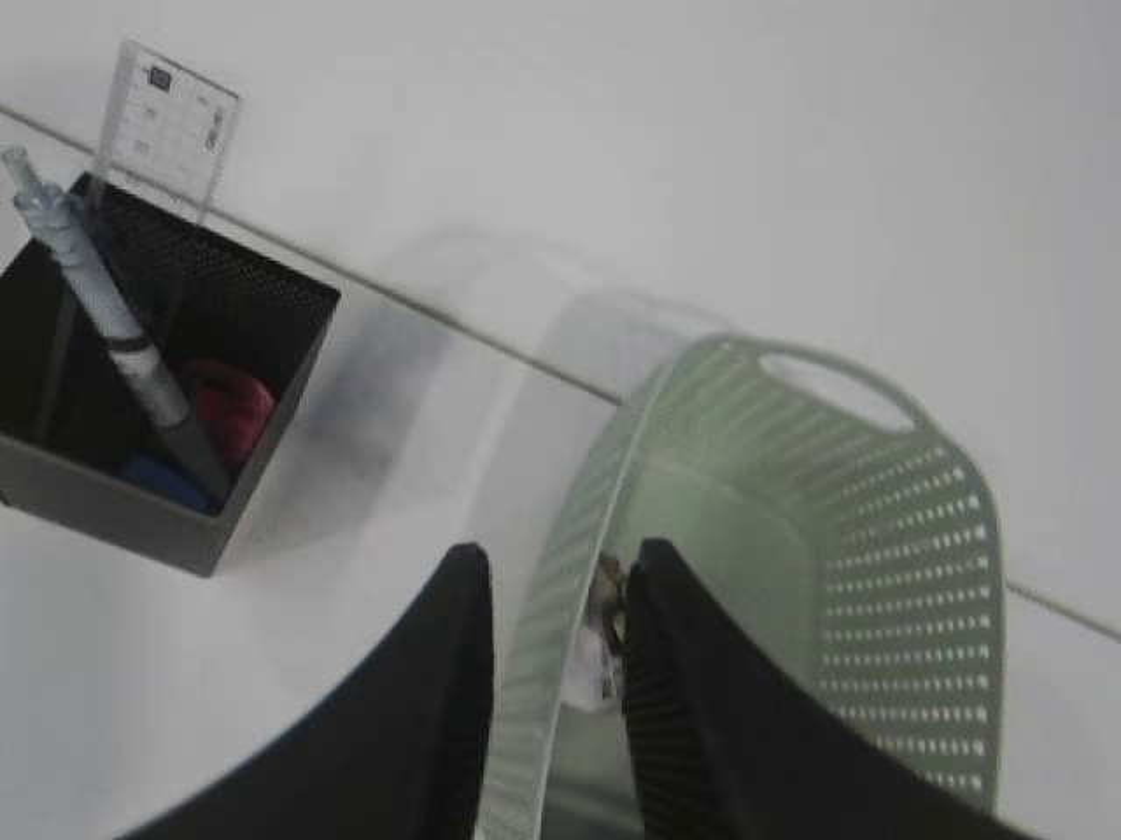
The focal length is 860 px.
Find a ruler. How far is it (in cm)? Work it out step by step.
Pixel: (169, 132)
Edges: (104, 121), (225, 150)
Span in the image = sqrt((225 - 104)^2 + (150 - 121)^2) = 124 px
Real span: about 3.0 cm
Depth = focal length * real span / span in the image = 860 * 3.0 / 124 = 20.8 cm
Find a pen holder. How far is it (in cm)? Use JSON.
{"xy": [48, 464], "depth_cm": 20.7}
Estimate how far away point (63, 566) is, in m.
0.28
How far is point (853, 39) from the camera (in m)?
0.54
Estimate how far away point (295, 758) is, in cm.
7.0
